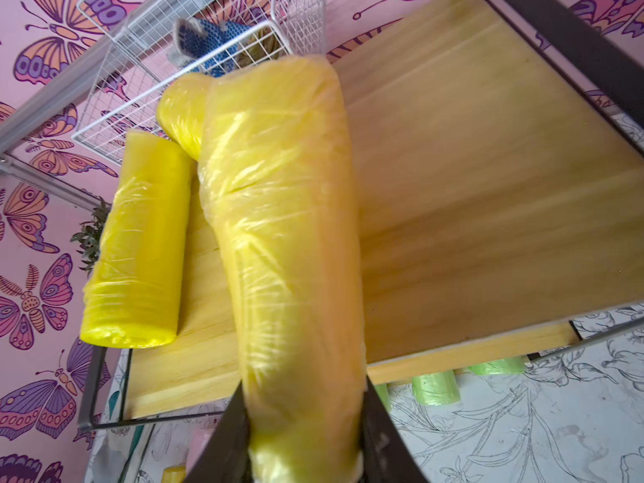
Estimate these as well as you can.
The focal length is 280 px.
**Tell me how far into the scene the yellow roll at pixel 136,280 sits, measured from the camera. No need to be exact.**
6 inches.

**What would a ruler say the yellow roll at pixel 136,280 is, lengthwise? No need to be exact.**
5 inches.

